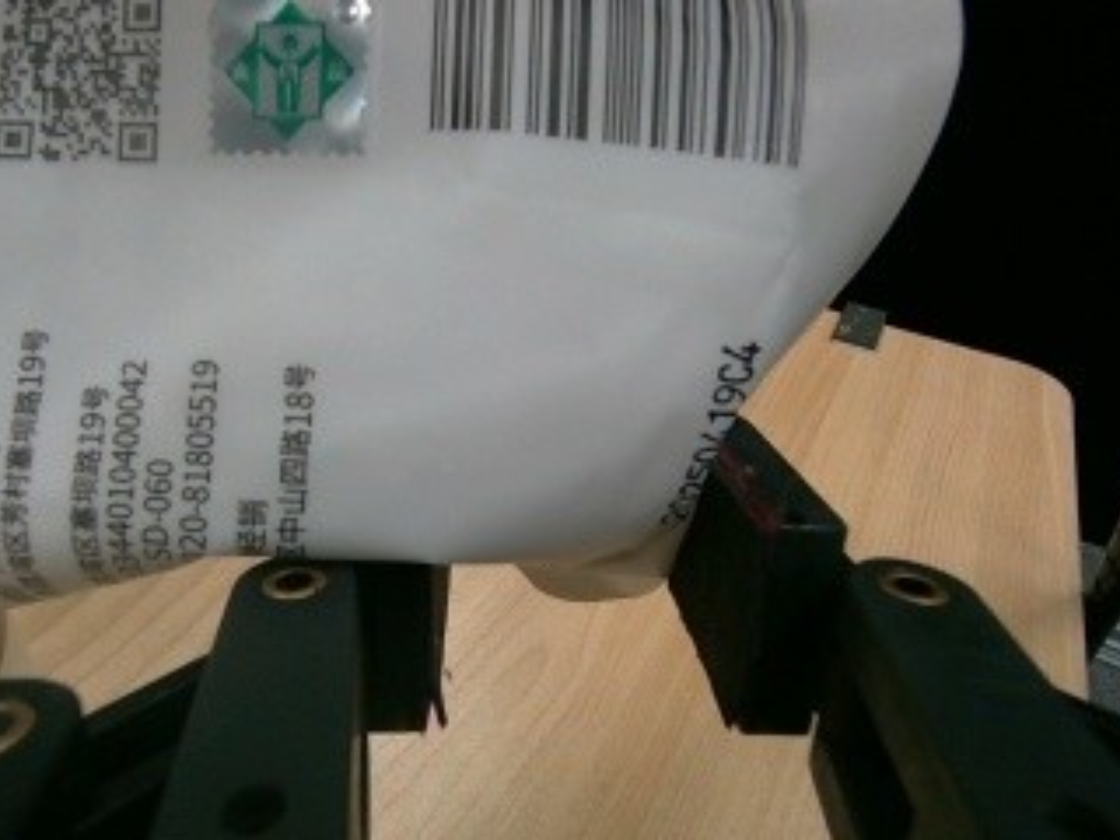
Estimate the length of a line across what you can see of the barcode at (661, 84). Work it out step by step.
Physical size: about 3.2 cm
Edges: (432, 84), (803, 84)
Size in pixels = 803 - 432 = 371 px
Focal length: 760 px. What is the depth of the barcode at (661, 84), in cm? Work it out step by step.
Distance = focal length * physical size / size in pixels = 760 * 3.2 / 371 = 6.6 cm
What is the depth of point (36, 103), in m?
0.064
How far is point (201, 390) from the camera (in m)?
0.064
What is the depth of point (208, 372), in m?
0.064
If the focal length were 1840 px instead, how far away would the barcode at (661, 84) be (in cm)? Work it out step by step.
Distance = focal length * physical size / size in pixels = 1840 * 3.2 / 371 = 15.9 cm
